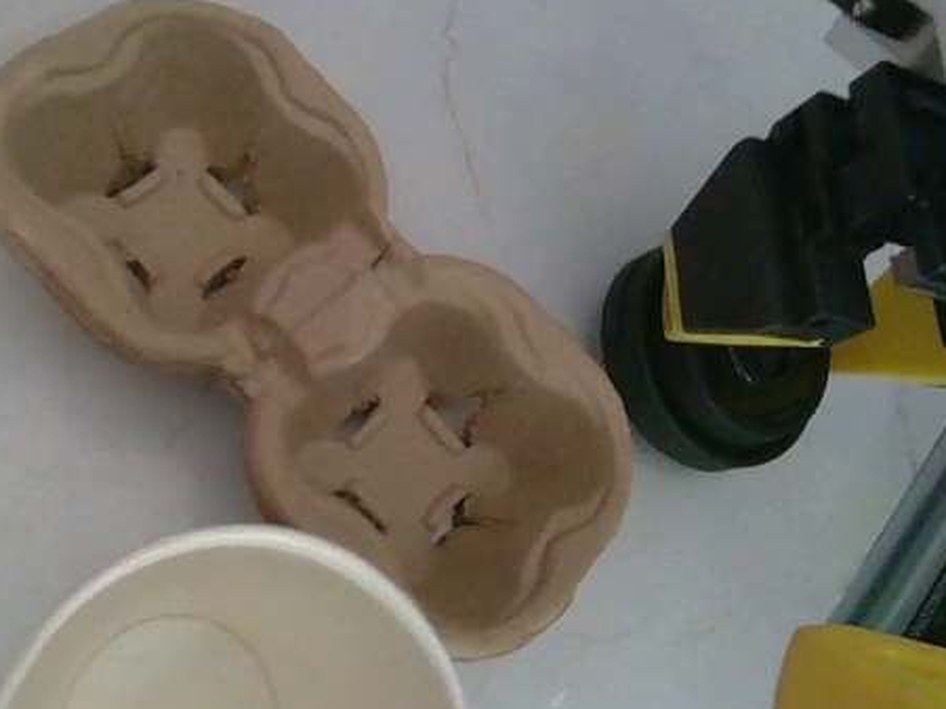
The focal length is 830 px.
Stitching this image onto the left end of a panorama, would the paper cup sit nearer the stitch line than the far edge?
no
To measure how far the brown moulded-pulp two-cup carrier is from the gripper, holding the tape's zero end at the gripper, which way would the tape run as seen from the camera, left or right?
left
